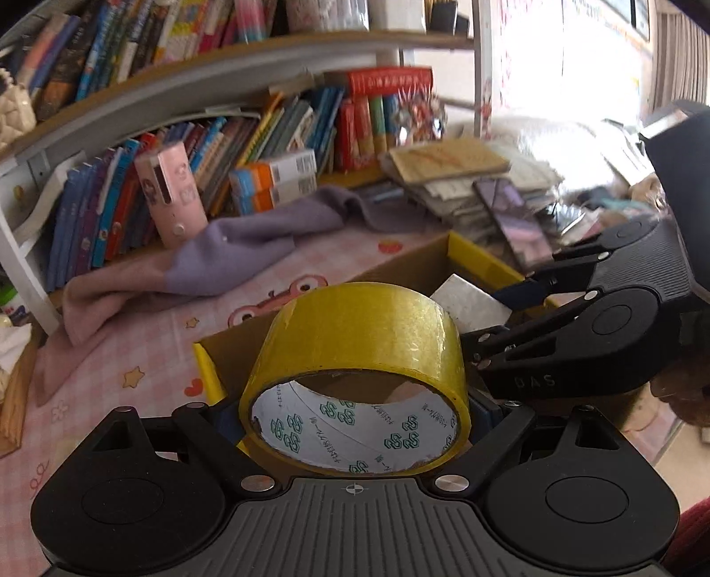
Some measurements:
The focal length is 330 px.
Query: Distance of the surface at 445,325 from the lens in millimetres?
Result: 116 mm
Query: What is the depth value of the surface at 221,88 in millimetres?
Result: 521 mm
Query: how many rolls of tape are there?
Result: there is one roll of tape.
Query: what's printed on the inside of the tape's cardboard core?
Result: it has green lettering and smaller dark text repeated on a white background.
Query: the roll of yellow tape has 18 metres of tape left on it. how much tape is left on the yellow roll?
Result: 18 metres
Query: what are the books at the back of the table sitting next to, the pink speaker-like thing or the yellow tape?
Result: the books at the back are next to the pink speaker-like thing.
